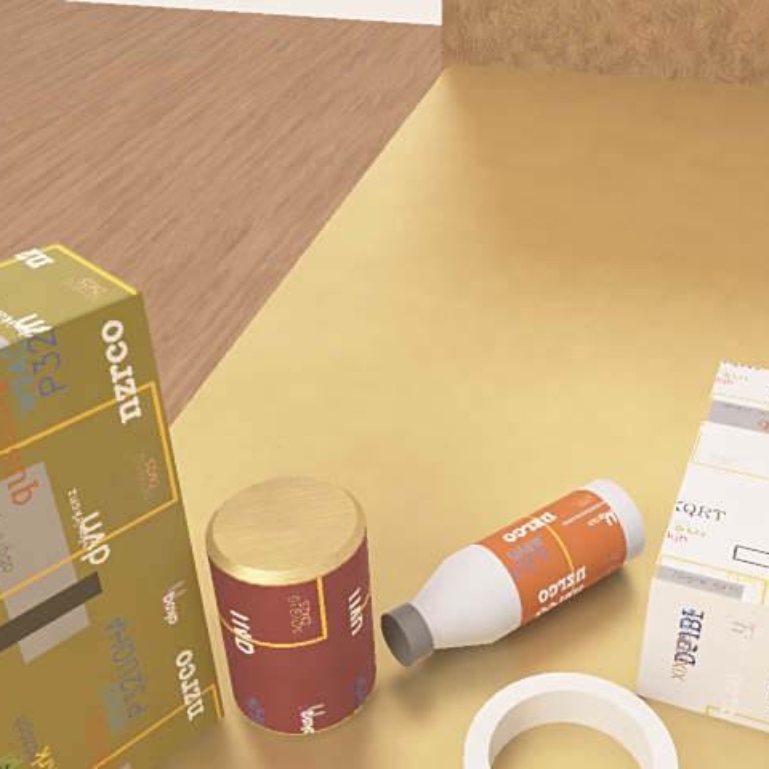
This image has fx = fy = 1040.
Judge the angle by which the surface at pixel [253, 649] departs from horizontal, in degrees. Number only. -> 90
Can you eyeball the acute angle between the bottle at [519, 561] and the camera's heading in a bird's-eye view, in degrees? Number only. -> 58
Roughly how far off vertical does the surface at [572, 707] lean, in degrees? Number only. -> 0
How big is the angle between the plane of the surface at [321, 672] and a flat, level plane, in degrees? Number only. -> 90
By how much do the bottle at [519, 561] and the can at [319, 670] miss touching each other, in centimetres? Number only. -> 0.5
